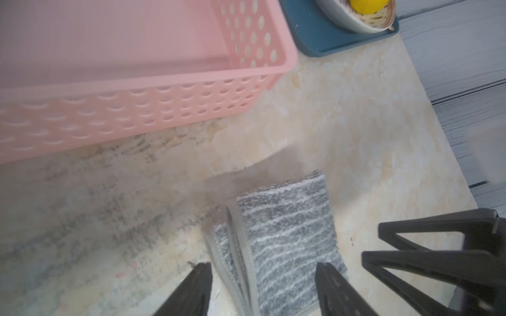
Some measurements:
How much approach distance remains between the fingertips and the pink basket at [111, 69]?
Around 11.5 centimeters to go.
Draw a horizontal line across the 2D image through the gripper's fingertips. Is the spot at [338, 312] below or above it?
The spot at [338, 312] appears below the gripper's fingertips in the 2D image.
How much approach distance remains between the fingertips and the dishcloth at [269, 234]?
Around 5.1 centimeters to go.
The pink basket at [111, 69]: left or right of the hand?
Pretty sure it's left.
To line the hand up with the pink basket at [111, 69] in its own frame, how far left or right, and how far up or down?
It's 13.0 centimeters left and 8.7 centimeters up.
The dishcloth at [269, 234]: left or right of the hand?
Right.
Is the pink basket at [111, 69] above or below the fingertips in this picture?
The pink basket at [111, 69] appears above the fingertips in the picture.
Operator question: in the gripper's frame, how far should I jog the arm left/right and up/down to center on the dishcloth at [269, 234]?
Go 1.2 centimeters right and 3.5 centimeters down.
